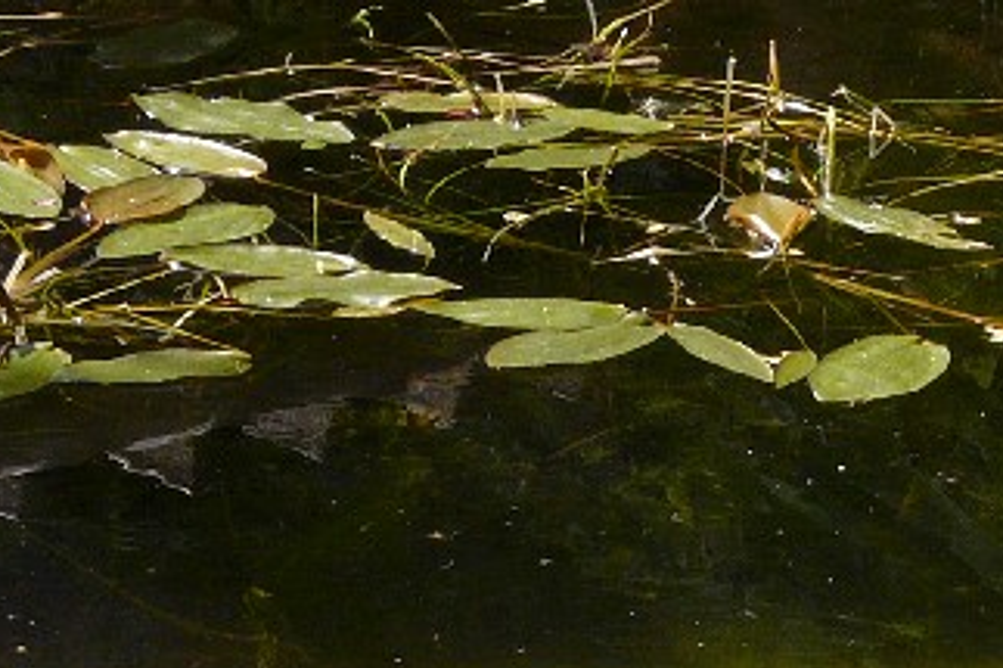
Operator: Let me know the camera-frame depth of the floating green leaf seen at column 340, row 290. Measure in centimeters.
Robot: It's 180 centimeters away.
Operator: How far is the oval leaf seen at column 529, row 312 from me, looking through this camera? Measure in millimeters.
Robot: Estimated at 1796 millimeters.
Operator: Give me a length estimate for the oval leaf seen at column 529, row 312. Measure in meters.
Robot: Looks like 0.10 meters.
